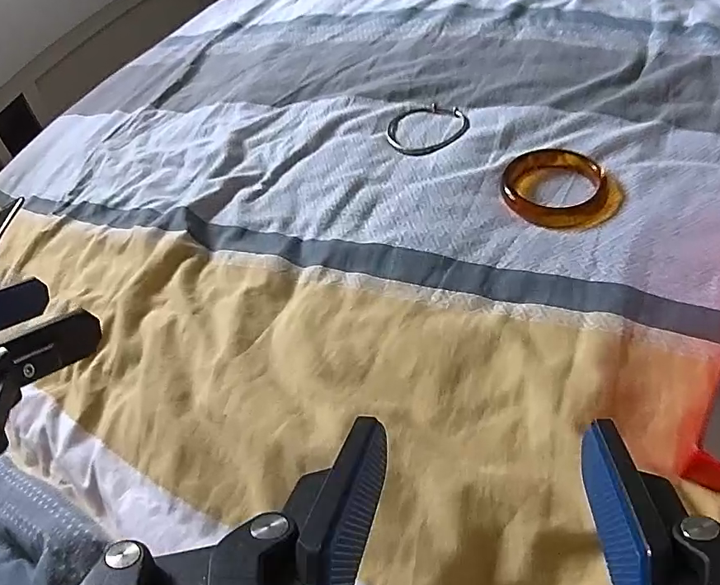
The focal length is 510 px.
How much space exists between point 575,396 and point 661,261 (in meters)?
0.109

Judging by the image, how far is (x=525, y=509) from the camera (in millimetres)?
201

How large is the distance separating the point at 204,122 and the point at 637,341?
0.509 m

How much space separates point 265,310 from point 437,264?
0.116m

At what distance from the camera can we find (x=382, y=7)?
2.179 feet

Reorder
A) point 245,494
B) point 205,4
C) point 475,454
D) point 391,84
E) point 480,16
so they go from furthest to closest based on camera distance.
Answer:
point 205,4 > point 480,16 > point 391,84 > point 245,494 > point 475,454

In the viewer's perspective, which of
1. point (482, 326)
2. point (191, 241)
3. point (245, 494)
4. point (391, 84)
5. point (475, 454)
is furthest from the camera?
point (391, 84)

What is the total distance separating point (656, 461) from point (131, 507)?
0.288 m

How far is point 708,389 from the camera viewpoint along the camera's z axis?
20.8cm

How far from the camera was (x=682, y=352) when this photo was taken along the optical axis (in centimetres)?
22.5

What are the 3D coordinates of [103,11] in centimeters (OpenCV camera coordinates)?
(-86.3, -85.0, 127.8)

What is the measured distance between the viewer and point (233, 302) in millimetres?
345

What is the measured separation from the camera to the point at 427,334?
0.919 feet

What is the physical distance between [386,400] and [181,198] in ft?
0.975

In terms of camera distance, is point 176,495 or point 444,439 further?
point 176,495

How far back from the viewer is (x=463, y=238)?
32.0 centimetres

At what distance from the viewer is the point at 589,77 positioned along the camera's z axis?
411mm

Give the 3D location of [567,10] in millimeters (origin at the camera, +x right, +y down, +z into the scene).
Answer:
(240, -360, 530)

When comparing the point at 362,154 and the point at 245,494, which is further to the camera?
the point at 362,154

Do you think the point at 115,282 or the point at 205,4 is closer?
the point at 115,282

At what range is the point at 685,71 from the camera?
384 mm

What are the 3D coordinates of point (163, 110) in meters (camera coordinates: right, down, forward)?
(-0.275, -0.237, 0.621)

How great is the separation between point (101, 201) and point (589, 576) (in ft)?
1.822
